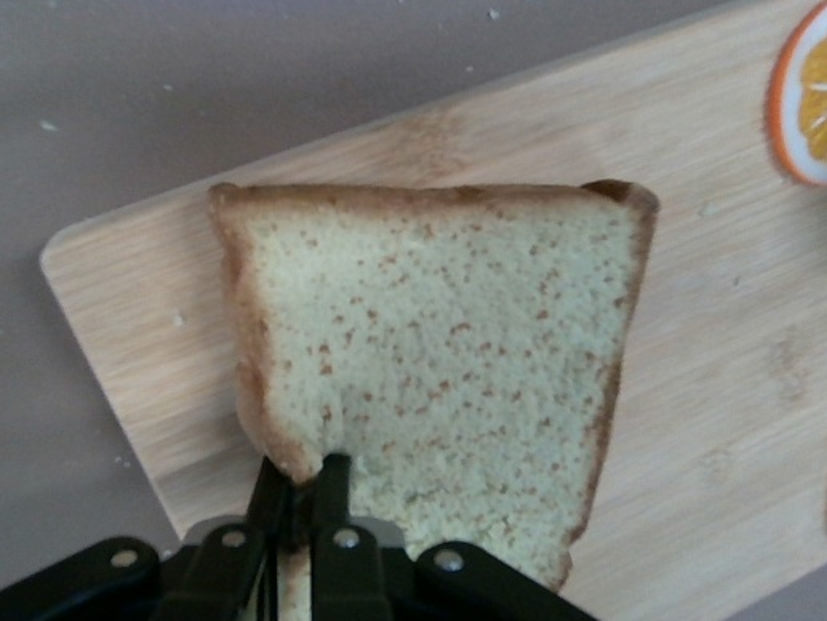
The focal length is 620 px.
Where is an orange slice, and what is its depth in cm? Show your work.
Pixel: (813, 96)
Opposite edges: (812, 10), (812, 183)
Apparent span = 183 - 10 = 173 px
True span ≈ 5.1 cm
Distance from the camera = focal length × true span / apparent span = 620 × 5.1 / 173 = 18.3 cm
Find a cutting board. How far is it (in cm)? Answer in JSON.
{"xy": [720, 477], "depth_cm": 22.7}
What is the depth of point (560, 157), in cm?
17.0
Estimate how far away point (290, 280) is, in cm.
14.1
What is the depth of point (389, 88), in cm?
16.5
